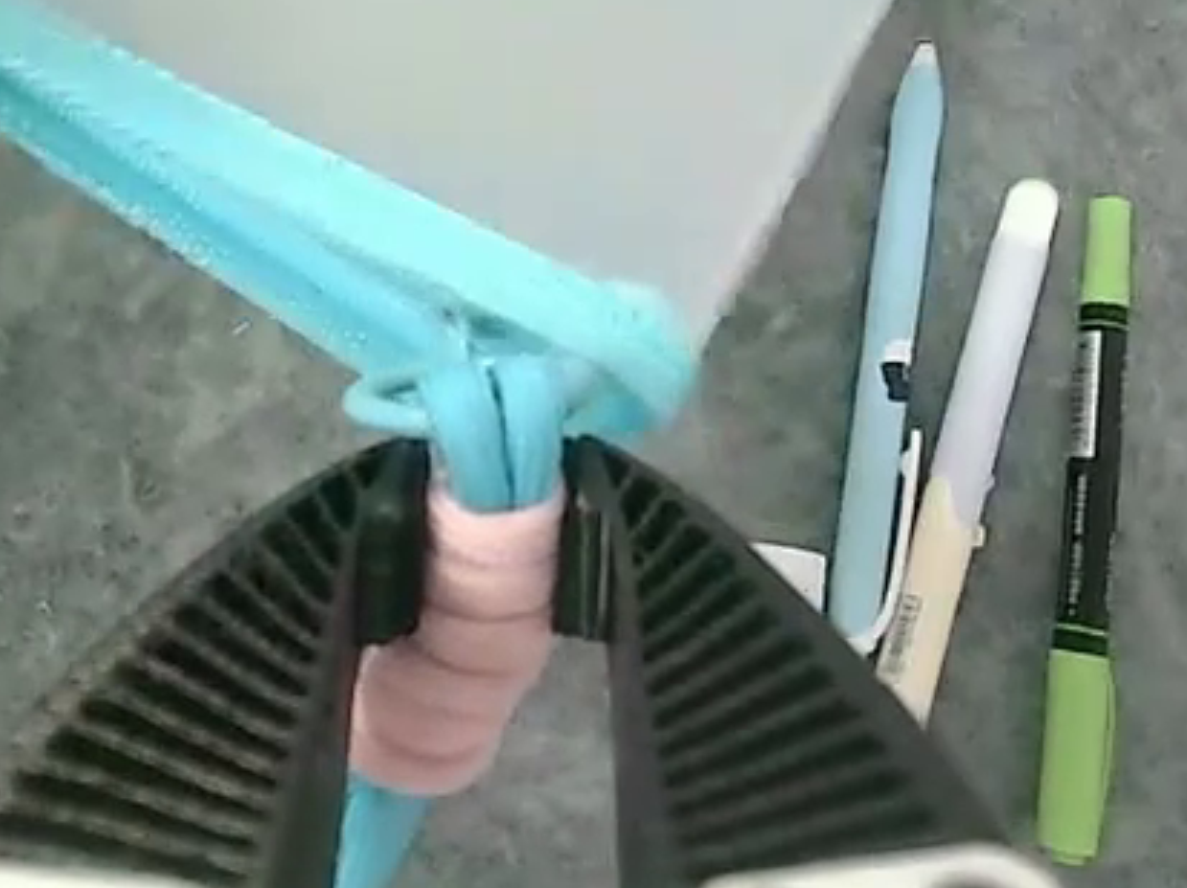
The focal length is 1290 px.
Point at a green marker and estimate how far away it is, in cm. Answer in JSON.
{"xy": [1082, 504], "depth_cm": 27.4}
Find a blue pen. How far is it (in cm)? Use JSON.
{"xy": [892, 331], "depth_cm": 27.7}
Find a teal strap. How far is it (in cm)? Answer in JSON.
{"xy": [487, 418], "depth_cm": 12.9}
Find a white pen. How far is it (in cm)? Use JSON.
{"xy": [978, 418], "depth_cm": 27.4}
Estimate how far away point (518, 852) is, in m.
0.25
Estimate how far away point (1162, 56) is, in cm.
30.3
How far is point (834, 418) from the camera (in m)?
0.28
